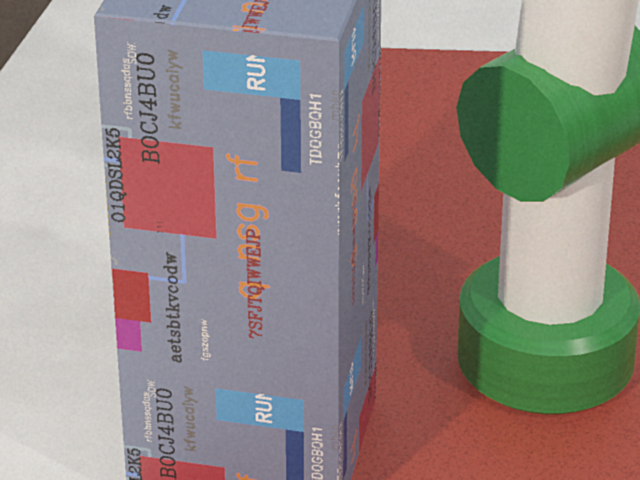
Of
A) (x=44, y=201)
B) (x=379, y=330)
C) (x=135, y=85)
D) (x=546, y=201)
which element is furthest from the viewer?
(x=44, y=201)

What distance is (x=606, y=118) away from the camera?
2.539ft

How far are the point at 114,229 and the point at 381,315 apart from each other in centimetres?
18.3

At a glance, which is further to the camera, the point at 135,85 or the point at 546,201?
the point at 546,201

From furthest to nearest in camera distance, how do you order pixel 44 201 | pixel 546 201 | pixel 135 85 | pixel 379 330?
pixel 44 201 > pixel 379 330 > pixel 546 201 > pixel 135 85

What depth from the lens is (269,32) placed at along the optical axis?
2.237 ft

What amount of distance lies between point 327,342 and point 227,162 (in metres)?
0.075

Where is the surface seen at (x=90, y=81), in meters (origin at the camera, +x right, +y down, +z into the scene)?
(-0.109, -0.075, 1.049)

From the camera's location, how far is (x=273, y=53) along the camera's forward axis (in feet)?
2.248

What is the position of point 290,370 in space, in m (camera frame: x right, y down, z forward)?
(-0.010, 0.044, 0.755)

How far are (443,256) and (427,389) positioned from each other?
3.52 inches

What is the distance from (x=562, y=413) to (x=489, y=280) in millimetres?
58

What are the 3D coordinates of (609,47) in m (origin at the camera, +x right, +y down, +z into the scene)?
(0.099, -0.066, 0.761)

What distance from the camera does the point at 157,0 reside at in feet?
2.291

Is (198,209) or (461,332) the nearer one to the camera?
(198,209)

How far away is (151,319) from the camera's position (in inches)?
29.73

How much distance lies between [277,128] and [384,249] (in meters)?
0.235

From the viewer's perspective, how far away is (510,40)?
108.0 centimetres

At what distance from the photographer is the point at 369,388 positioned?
826mm

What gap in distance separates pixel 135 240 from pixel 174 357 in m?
0.049

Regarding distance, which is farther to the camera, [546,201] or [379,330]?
[379,330]

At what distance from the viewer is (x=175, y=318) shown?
75.3cm

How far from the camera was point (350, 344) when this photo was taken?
2.524 ft
